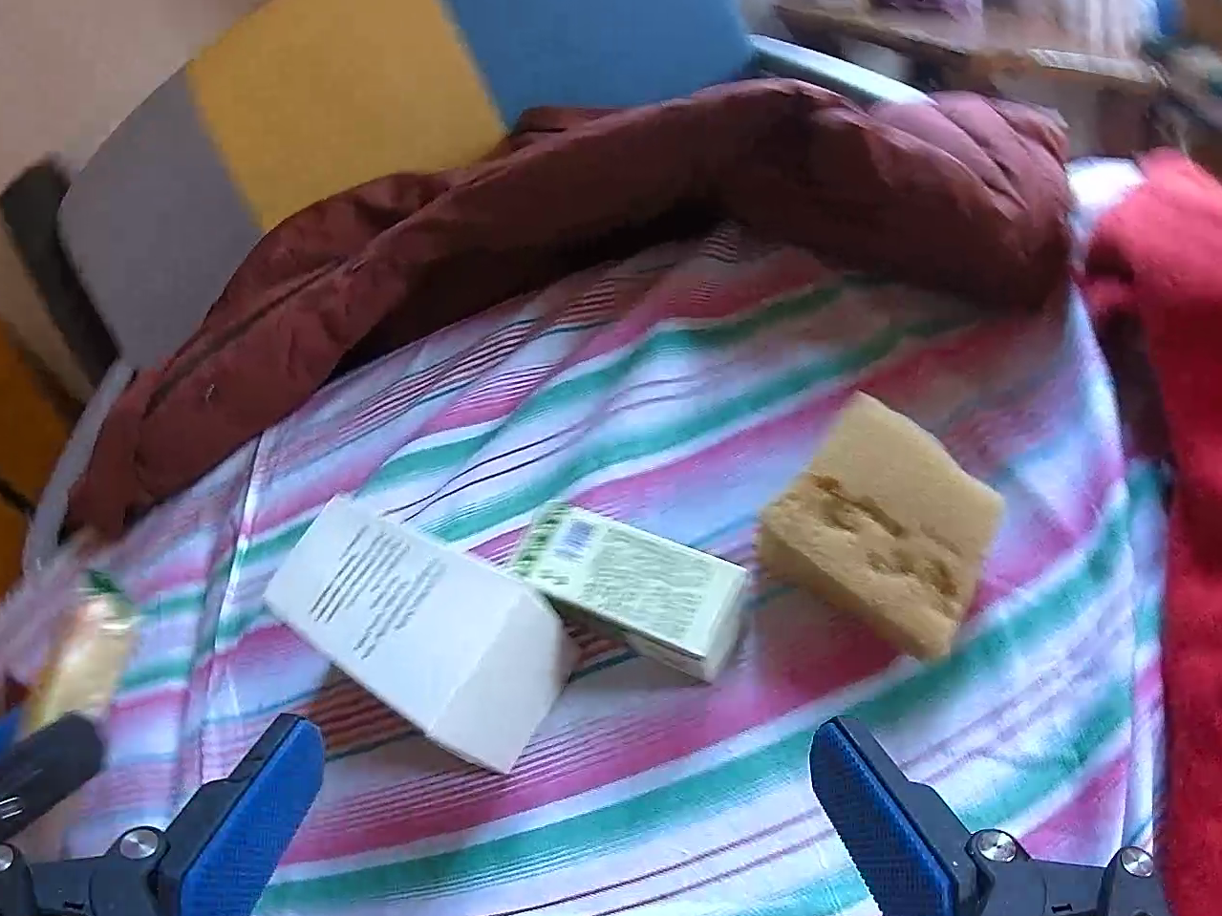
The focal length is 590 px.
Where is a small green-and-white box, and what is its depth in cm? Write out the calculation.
Location: (635, 588)
Opposite edges: (609, 632), (650, 533)
Size in pixels = √((650 − 609)² + (632 − 533)²) = 107 px
Actual size ≈ 3.3 cm
Depth = focal length × actual size ÷ size in pixels = 590 × 3.3 ÷ 107 = 18.2 cm
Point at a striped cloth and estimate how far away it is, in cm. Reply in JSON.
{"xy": [617, 906], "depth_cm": 15.0}
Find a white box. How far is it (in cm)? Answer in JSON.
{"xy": [426, 629], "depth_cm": 16.3}
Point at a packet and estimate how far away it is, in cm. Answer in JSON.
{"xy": [82, 658], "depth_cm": 12.1}
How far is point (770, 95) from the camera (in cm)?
19.6
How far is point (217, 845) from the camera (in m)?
0.067
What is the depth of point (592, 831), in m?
0.165
